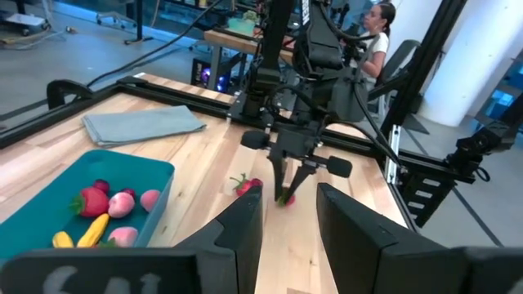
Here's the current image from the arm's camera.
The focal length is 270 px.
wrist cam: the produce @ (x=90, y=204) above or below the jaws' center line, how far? 131 millimetres down
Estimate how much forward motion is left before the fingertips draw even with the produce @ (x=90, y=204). about 203 millimetres
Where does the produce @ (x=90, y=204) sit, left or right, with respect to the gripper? left
